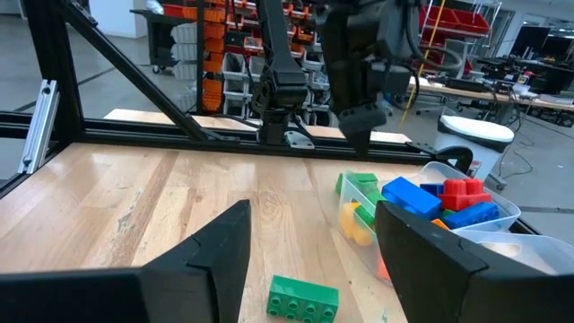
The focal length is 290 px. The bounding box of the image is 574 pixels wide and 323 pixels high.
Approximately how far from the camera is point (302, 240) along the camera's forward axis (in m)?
0.372

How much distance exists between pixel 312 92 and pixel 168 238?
1858 millimetres

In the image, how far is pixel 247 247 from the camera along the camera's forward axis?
95 millimetres

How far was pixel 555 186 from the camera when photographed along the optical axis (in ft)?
8.893

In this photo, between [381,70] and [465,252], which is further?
[381,70]

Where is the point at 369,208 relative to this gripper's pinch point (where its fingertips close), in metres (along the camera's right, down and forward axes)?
(0.084, 0.035, 0.235)

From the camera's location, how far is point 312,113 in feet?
6.942

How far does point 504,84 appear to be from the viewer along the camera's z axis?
2291 mm

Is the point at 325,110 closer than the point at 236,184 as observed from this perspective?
No

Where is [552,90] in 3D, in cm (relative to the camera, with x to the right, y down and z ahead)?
(378.6, -104.6, 413.0)

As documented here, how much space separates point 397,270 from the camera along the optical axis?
0.089 meters

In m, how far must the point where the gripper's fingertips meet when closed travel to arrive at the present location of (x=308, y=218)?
0.310

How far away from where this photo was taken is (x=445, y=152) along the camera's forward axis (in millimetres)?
631

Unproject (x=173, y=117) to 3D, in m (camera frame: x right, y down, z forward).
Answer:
(-0.205, -0.082, 0.514)

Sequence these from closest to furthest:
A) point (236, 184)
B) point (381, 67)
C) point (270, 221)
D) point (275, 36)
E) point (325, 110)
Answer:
1. point (381, 67)
2. point (270, 221)
3. point (236, 184)
4. point (275, 36)
5. point (325, 110)

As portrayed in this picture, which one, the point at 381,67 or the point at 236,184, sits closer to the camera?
the point at 381,67

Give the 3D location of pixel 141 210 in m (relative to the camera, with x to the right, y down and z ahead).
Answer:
(-0.193, 0.062, 0.377)

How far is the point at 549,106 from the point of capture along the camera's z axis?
2.172 m

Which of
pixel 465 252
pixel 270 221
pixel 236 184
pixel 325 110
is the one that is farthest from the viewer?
pixel 325 110

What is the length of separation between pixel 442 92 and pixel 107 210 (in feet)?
7.519

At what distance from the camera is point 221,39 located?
2144 mm

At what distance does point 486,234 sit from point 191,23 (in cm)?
239.3

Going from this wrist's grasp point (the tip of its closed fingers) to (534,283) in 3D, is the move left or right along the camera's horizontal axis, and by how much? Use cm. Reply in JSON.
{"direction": "right", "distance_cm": 2.9}

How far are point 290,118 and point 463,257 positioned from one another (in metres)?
0.520

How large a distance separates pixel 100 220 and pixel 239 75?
1731mm

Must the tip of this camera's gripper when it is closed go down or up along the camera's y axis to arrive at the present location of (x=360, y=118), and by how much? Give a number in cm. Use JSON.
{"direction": "up", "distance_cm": 7.4}

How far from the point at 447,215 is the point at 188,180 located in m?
0.363
